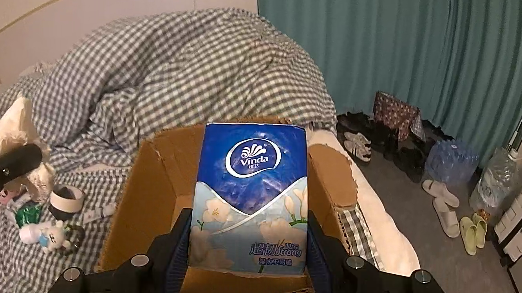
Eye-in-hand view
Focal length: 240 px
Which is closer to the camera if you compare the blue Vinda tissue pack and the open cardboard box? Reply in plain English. The blue Vinda tissue pack, I think.
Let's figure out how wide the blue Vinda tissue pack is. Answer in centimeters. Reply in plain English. It measures about 5.1 cm.
